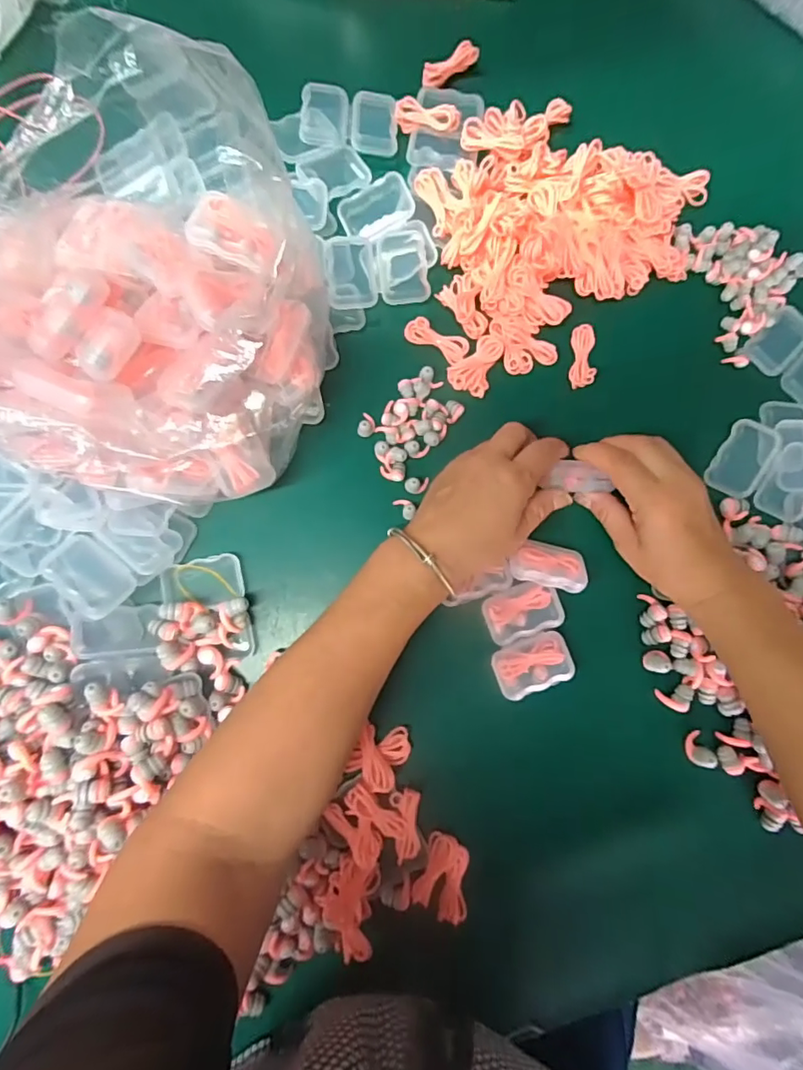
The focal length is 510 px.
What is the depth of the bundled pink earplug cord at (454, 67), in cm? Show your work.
Opposite edges: (421, 82), (479, 48)
Physical span ≈ 5.5 cm
Apparent span = √((479 − 421)² + (82 − 48)²) = 67 px
Distance from the camera = focal length × physical span / apparent span = 510 × 5.5 / 67 = 41.9 cm
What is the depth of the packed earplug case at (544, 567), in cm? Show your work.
Opposite edges: (509, 561), (588, 580)
Physical span ≈ 5.8 cm
Apparent span = √((588 − 509)² + (580 − 561)²) = 81 px
Distance from the camera = focal length × physical span / apparent span = 510 × 5.8 / 81 = 36.5 cm
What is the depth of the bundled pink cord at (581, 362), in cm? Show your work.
Opposite edges: (582, 324), (582, 388)
Physical span ≈ 5.0 cm
Apparent span = 388 − 324 = 64 px
Distance from the camera = focal length × physical span / apparent span = 510 × 5.0 / 64 = 39.8 cm
